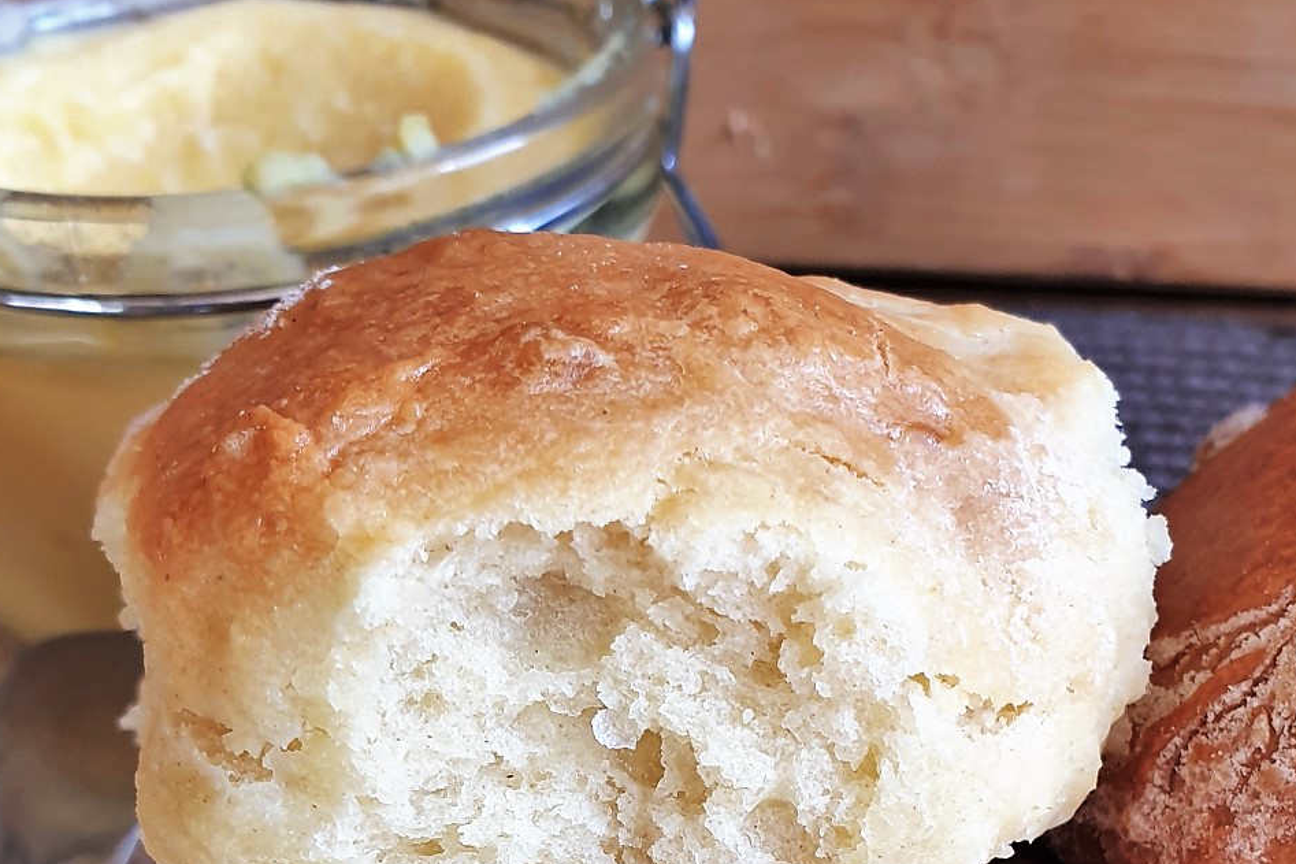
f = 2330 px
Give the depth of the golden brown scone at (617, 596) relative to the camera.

151 mm

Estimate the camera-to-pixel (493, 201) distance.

224 mm

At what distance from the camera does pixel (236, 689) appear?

148 mm

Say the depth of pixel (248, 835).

151 mm

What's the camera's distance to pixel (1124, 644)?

165 mm

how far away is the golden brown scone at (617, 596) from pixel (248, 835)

29 mm

